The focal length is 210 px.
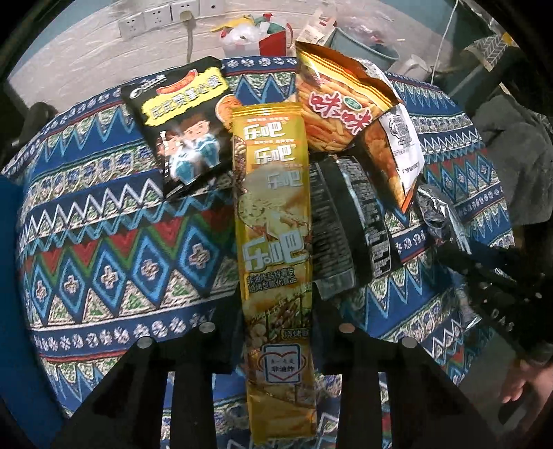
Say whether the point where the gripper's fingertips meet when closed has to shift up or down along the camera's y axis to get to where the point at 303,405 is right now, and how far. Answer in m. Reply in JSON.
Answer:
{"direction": "down", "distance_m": 0.054}

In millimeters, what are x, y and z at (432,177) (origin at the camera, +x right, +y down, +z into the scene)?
(187, -66, 194)

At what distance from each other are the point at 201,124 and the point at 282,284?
111 millimetres

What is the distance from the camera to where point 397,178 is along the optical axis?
13.0 cm

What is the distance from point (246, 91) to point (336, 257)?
0.16 metres

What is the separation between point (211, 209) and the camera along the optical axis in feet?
0.46

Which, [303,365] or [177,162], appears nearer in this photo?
[303,365]

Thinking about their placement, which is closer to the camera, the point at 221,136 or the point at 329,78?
the point at 329,78

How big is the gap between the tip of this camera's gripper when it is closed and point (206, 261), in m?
0.05

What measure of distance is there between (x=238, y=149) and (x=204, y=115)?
0.06 meters

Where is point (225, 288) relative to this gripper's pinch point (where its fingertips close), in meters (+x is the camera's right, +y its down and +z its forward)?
(-0.032, 0.001, 0.002)

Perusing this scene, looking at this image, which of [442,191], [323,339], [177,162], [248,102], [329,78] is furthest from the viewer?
[442,191]

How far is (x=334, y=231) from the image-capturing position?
12.7 cm

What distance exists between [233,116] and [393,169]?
113 millimetres

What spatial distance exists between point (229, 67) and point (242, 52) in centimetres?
39.6

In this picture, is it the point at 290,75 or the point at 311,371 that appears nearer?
the point at 311,371

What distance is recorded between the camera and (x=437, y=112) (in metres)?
0.21

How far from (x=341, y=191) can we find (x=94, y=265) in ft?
0.58

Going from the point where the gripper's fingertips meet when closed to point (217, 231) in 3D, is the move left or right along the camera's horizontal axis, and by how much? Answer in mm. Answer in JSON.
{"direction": "left", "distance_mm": 38}

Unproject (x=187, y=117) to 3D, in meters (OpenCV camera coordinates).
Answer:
(-0.059, -0.077, 0.118)

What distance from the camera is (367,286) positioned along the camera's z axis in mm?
153

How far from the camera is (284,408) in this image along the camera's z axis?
8.1cm

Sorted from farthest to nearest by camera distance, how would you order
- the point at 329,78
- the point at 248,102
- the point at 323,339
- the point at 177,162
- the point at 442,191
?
the point at 442,191
the point at 248,102
the point at 177,162
the point at 329,78
the point at 323,339

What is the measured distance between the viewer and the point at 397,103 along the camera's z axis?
10.7cm

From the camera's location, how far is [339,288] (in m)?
0.13

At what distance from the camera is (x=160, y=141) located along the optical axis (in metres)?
0.12

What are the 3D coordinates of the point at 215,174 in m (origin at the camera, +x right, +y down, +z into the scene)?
(-0.043, -0.042, 0.147)
